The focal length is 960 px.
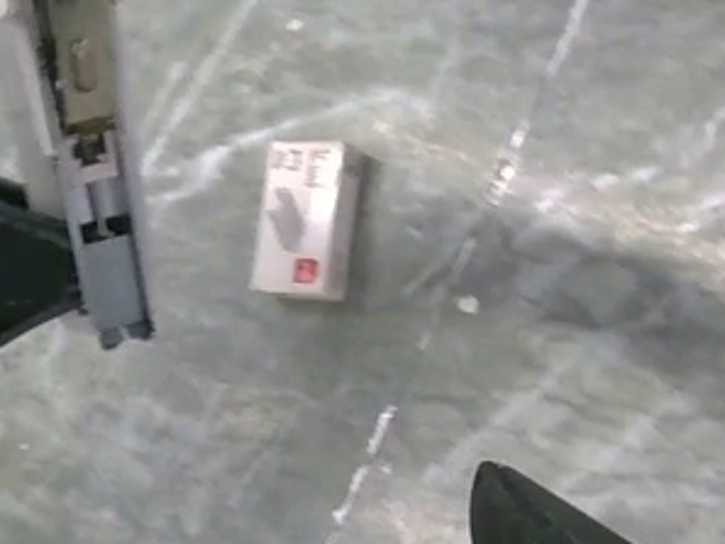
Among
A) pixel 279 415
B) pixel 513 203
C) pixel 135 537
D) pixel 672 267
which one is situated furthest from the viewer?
pixel 135 537

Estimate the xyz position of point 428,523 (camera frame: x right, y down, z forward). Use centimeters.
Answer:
(2.1, 8.3, 31.4)

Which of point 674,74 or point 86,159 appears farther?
point 674,74

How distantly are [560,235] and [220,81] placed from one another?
150 mm

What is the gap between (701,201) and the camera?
29.3cm

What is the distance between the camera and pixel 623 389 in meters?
0.294

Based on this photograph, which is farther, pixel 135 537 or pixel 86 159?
pixel 135 537

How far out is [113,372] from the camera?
0.384 metres

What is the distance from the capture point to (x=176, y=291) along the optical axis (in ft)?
1.230

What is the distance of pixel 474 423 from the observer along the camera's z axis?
313 millimetres

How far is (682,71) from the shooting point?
0.989 ft

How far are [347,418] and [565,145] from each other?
11.4cm

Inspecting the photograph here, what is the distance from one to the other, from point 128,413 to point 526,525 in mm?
281

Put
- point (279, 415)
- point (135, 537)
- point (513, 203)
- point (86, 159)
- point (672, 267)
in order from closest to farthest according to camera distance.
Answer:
point (86, 159) → point (672, 267) → point (513, 203) → point (279, 415) → point (135, 537)

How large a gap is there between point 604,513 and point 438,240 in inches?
4.02

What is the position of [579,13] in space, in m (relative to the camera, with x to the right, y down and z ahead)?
(0.067, -0.080, 0.319)

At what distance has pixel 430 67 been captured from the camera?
1.114ft

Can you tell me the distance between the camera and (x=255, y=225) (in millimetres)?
362

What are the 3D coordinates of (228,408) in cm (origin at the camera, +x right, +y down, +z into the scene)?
(-5.1, 5.2, 35.7)

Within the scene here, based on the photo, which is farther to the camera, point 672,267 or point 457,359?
point 457,359

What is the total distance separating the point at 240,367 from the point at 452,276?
8.8 cm

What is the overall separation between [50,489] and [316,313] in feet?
0.482

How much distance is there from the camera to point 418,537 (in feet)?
1.033
